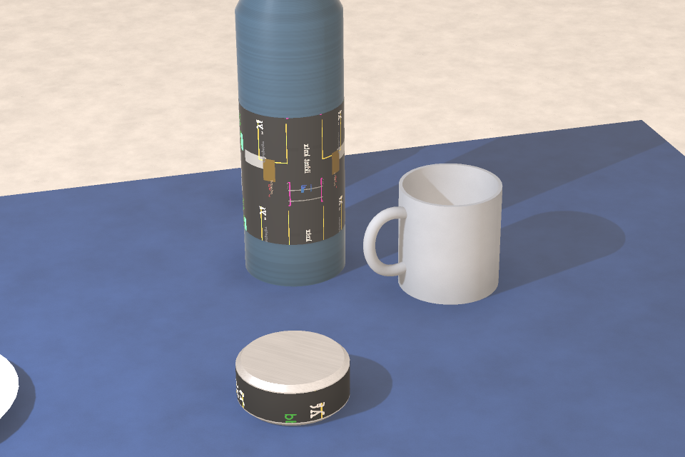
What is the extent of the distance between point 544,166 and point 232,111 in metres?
1.912

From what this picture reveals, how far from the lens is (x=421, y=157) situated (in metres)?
1.528

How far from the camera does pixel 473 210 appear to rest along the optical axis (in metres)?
1.222

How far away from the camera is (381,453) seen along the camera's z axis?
3.504 ft

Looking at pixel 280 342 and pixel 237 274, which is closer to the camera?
pixel 280 342

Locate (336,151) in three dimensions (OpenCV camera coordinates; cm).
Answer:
(-0.5, -6.4, 125.4)

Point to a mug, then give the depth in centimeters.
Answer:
[444, 235], 123.0 centimeters

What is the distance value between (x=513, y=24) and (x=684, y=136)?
78.7 cm

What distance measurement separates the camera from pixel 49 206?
143.4cm

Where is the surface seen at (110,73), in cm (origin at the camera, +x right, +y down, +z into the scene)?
(-55.0, -36.6, 357.0)

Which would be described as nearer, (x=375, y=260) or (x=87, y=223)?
(x=375, y=260)

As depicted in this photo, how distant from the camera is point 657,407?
1117mm

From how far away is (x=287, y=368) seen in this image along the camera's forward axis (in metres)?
1.104

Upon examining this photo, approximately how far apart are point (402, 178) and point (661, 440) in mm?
324

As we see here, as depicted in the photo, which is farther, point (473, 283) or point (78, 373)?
point (473, 283)

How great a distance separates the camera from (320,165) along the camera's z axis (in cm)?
124.5

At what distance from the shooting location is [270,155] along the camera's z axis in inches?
48.68

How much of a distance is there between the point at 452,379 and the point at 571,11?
9.618ft
